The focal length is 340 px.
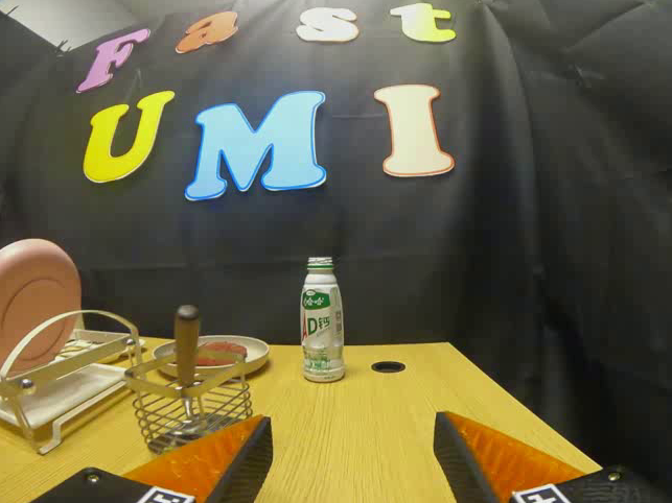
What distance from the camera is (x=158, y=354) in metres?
0.494

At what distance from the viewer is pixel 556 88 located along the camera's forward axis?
1.938 feet

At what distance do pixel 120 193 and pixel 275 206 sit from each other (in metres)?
0.437

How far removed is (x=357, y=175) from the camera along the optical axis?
0.731 meters

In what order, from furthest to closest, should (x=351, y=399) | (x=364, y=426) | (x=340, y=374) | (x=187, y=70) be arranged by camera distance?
(x=187, y=70), (x=340, y=374), (x=351, y=399), (x=364, y=426)

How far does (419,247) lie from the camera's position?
70.7 centimetres

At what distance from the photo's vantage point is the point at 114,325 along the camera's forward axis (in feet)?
2.357

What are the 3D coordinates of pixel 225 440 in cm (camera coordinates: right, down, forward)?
(-4.6, 8.4, 11.0)

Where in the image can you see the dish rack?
(25,365)

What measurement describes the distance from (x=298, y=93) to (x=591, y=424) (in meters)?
1.058

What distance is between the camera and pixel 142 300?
0.725 meters

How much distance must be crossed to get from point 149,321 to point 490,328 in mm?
790

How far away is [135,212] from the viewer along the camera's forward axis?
0.751 metres

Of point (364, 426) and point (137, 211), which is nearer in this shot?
point (364, 426)

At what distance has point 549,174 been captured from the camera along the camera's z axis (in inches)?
25.87

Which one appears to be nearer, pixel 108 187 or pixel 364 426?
pixel 364 426

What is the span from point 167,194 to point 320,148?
384 millimetres

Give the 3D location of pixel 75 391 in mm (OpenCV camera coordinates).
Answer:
(-320, 179, 287)

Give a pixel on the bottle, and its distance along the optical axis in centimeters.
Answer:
(322, 320), 45.1 centimeters
